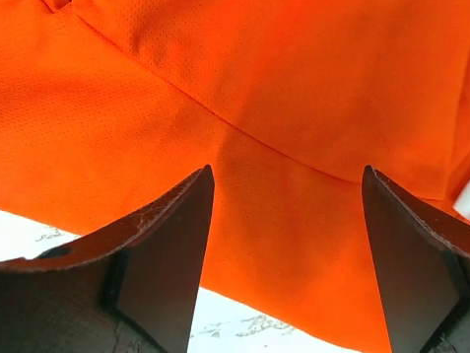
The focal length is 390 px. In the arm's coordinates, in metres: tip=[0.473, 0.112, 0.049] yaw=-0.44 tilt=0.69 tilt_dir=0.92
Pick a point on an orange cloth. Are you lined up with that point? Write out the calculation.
Orange cloth: at (288, 37)
Where the gripper would land if it went straight down: (277, 159)
Offset right in the picture ≈ 0.004 m
Offset up in the picture ≈ 0.054 m
Picture right, in the arm's axes = (cos(yaw), sin(yaw)) = (cos(-0.44), sin(-0.44)) = (0.905, -0.426)
Picture up, in the arm's axes = (-sin(yaw), cos(yaw)) = (0.426, 0.905)
Move = offset right · picture right + offset up · picture up = 0.004 · (0.905, -0.426) + 0.054 · (0.426, 0.905) = (0.027, 0.047) m
Target = tip + move = (0.473, 0.112) + (0.027, 0.047) = (0.500, 0.159) m
Distance to move = √(0.027² + 0.047²) = 0.054 m
Lined up (within 0.02 m)? 0.054 ≥ 0.02, so no
